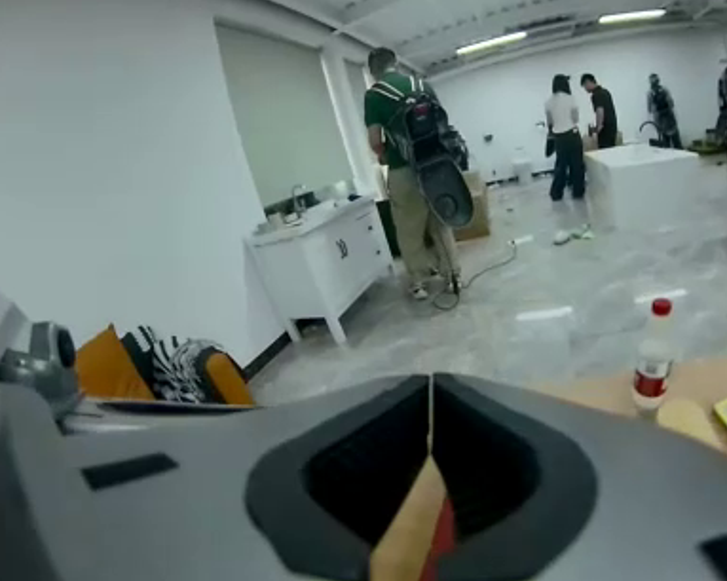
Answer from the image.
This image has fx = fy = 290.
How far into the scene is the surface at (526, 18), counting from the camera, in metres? 2.399
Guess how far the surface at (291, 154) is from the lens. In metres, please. 2.402
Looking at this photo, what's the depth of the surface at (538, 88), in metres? 3.370
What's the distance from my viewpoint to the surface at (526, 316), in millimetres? 1435
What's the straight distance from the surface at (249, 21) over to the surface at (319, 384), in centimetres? 268.4
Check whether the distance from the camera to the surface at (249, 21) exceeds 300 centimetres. No
